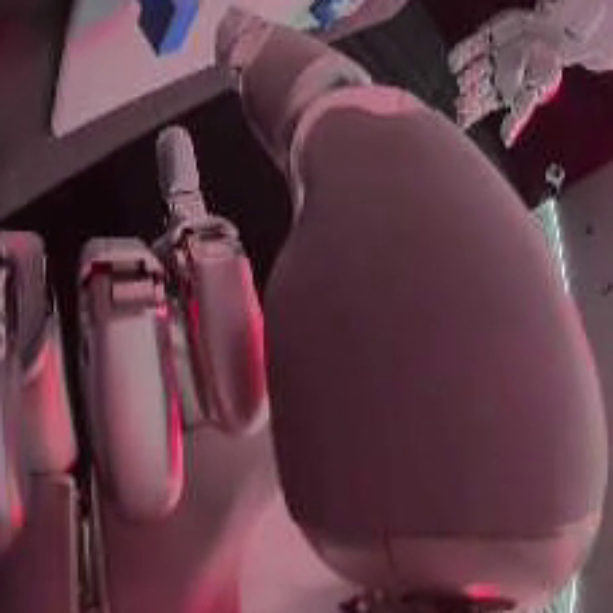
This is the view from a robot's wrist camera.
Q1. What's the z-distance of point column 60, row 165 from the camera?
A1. 162 mm

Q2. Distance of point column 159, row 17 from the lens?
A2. 93 mm

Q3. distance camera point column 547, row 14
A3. 314 mm

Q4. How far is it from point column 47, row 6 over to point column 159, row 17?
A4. 38 mm

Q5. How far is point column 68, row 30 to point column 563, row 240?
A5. 3002 mm

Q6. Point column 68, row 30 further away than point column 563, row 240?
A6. no

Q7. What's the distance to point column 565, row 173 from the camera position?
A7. 2475 mm

